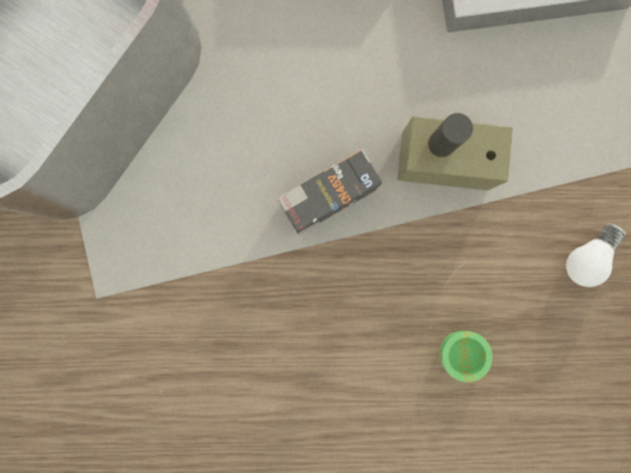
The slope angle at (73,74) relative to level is 0°.
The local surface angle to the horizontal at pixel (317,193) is 0°.
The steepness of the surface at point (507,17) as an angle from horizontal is 90°.
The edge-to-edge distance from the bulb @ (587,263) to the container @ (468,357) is 7 cm.
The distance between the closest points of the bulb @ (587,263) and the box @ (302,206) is 13 cm.
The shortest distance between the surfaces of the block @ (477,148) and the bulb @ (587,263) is 7 cm.
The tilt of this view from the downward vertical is 4°.
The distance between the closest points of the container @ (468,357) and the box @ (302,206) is 11 cm.
